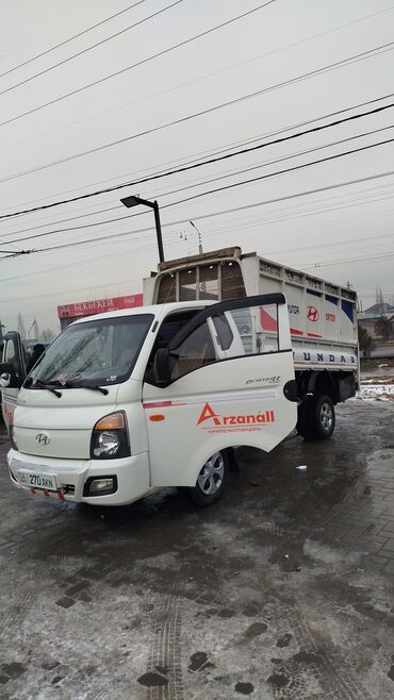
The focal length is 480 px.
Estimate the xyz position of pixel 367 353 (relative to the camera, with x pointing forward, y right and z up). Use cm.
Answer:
(3125, 1122, -24)

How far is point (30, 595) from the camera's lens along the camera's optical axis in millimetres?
3471

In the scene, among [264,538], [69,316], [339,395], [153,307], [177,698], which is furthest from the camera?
[69,316]

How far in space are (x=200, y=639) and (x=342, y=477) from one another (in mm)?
3461

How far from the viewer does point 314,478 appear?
5.83 meters

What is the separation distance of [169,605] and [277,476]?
3.10 metres

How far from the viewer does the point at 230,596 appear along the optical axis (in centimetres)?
328

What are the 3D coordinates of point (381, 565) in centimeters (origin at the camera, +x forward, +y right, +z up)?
(357, 139, -162)

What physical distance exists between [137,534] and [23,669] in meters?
1.79

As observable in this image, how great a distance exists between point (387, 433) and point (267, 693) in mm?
6361

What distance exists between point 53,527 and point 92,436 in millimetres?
1380

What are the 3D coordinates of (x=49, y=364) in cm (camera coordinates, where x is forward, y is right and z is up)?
(502, -155, -15)

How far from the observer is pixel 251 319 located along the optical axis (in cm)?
488

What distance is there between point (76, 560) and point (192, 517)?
122 cm

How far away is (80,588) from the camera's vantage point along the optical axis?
3508 mm

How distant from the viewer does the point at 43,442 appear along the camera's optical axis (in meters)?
4.31

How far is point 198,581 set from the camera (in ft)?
11.5

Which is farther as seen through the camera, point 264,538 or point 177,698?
point 264,538

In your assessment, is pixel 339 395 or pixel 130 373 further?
pixel 339 395

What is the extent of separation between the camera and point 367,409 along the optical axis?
34.9ft

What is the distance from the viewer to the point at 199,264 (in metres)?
7.58

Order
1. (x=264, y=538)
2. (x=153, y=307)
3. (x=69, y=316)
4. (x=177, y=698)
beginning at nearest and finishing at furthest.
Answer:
(x=177, y=698), (x=264, y=538), (x=153, y=307), (x=69, y=316)
